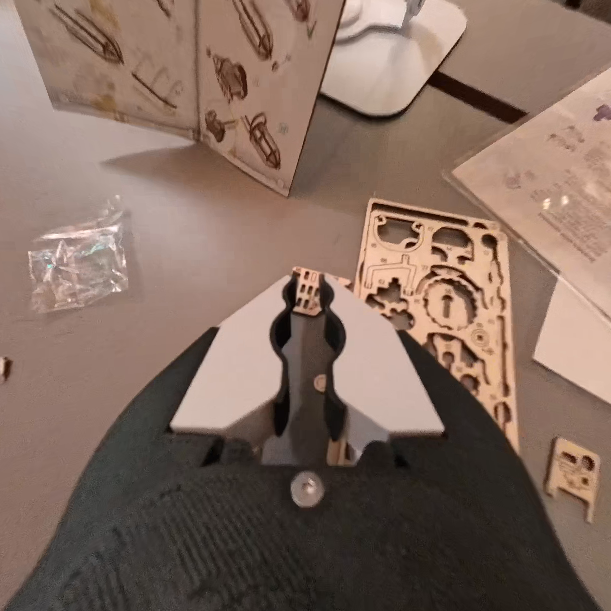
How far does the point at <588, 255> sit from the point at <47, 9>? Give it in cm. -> It's about 35 cm.
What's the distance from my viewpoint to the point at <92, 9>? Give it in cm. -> Roughly 14 cm.
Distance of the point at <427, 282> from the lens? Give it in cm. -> 17 cm, roughly.
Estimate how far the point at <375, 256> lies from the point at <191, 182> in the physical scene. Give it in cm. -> I get 14 cm.
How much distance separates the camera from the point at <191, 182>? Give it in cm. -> It's 19 cm away.
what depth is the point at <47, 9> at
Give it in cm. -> Maybe 14 cm.
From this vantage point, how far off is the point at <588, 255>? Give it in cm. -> That's 18 cm.
